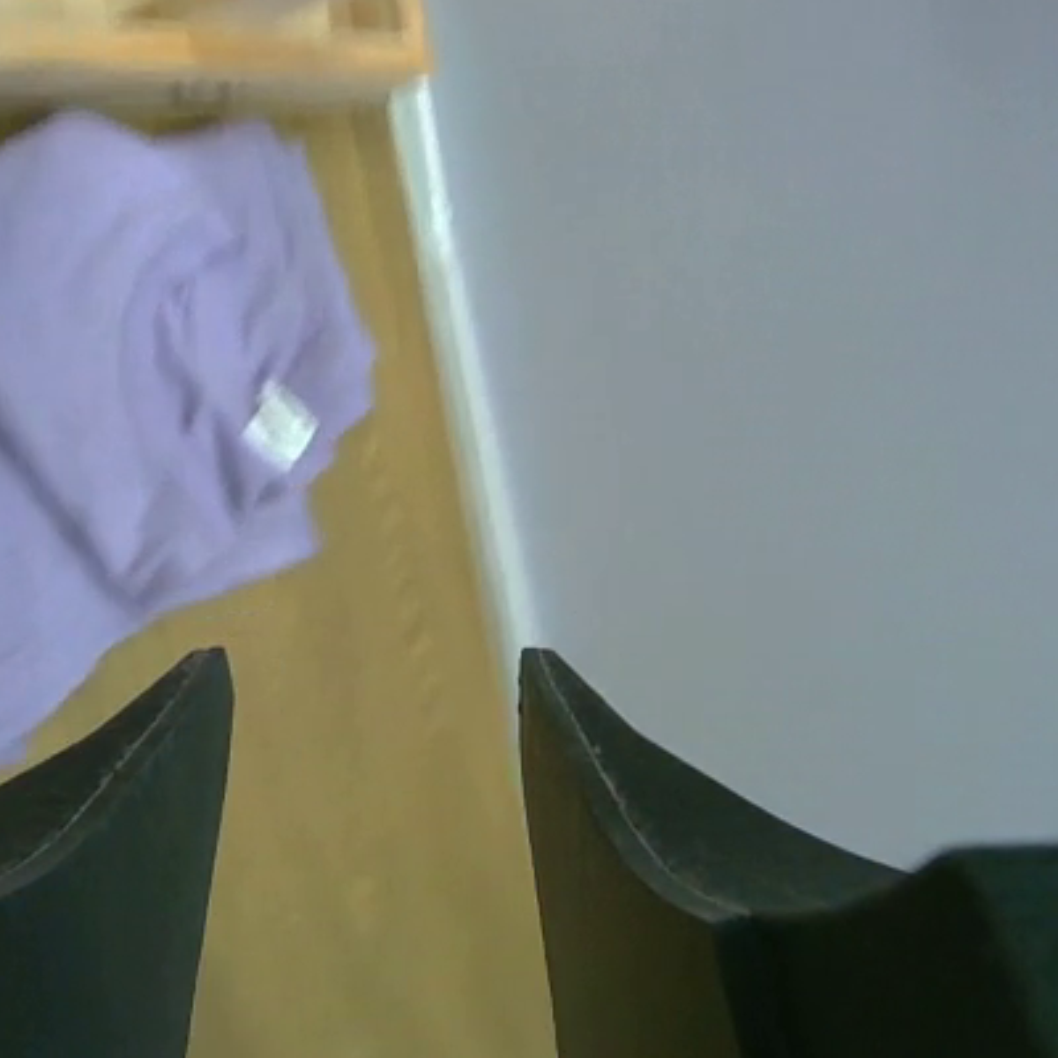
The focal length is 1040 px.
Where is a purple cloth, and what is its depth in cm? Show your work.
Location: (104, 313)
Edges: (84, 114), (159, 613)
Apparent size = √((159 − 84)² + (613 − 114)²) = 505 px
Actual size ≈ 19.0 cm
Depth = focal length × actual size ÷ apparent size = 1040 × 19.0 ÷ 505 = 39.1 cm
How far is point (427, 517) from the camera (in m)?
0.557
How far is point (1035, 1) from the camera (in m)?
0.376
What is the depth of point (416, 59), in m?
0.479
